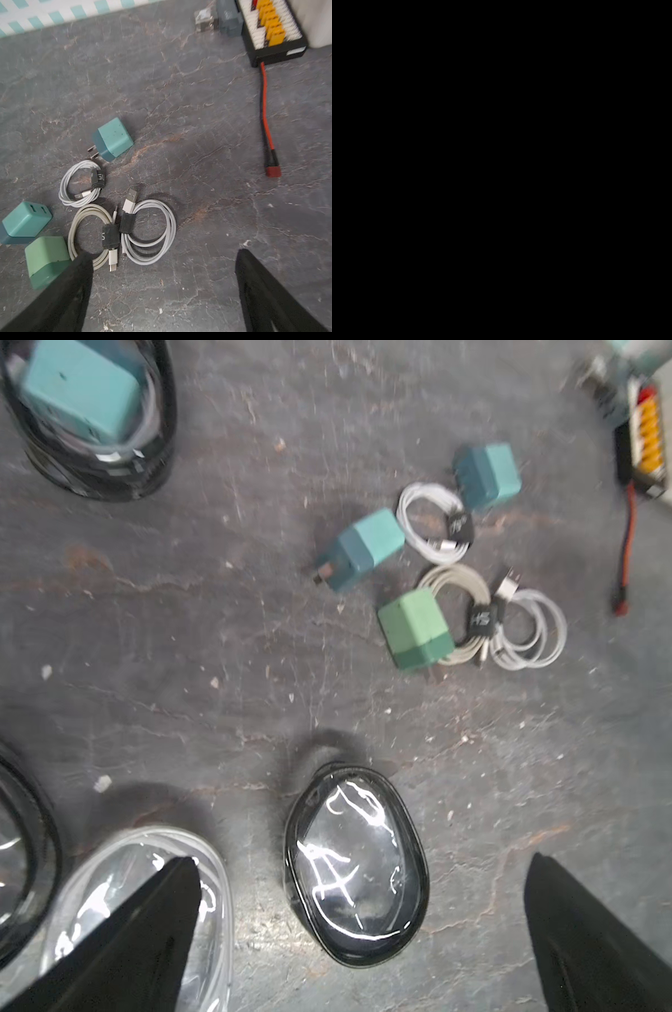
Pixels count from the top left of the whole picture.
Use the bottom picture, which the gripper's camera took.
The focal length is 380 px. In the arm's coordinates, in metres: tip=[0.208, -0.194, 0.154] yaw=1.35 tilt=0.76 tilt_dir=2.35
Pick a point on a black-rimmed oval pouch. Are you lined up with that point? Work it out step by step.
Black-rimmed oval pouch: at (356, 863)
Spot straight below the gripper: (244, 791)
Error right in the image ≈ 0.073 m
Error up in the image ≈ -0.046 m
Image right, in the arm's axes = (cos(yaw), sin(yaw)) = (cos(1.35), sin(1.35)) = (0.219, 0.976)
Image up, in the arm's axes = (-sin(yaw), cos(yaw)) = (-0.976, 0.219)
Move = error right × image right + error up × image up = 0.073 × (0.219, 0.976) + (-0.046) × (-0.976, 0.219) = (0.061, 0.061) m
Target = tip + move = (0.208, -0.194) + (0.061, 0.061) = (0.269, -0.133) m
Length of the move = √(0.061² + 0.061²) = 0.086 m
Lined up (within 0.02 m)? 0.086 ≥ 0.02, so no
